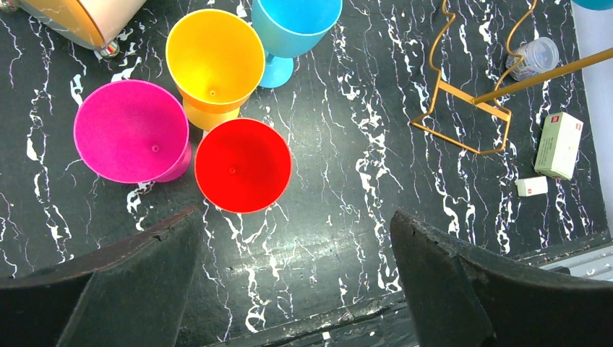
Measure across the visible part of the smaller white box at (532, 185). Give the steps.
Real span: about 5.8 cm
Opposite edges: (517, 188), (547, 184)
Span in pixels = sqrt((547 - 517)^2 + (188 - 184)^2) = 30 px
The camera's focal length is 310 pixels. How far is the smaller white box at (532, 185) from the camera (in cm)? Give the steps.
Depth = focal length * real span / span in pixels = 310 * 5.8 / 30 = 59.9 cm
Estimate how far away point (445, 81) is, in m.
0.54
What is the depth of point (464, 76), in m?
0.55
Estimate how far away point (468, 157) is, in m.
0.54
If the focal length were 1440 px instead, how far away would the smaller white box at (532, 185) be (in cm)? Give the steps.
Depth = focal length * real span / span in pixels = 1440 * 5.8 / 30 = 278.4 cm
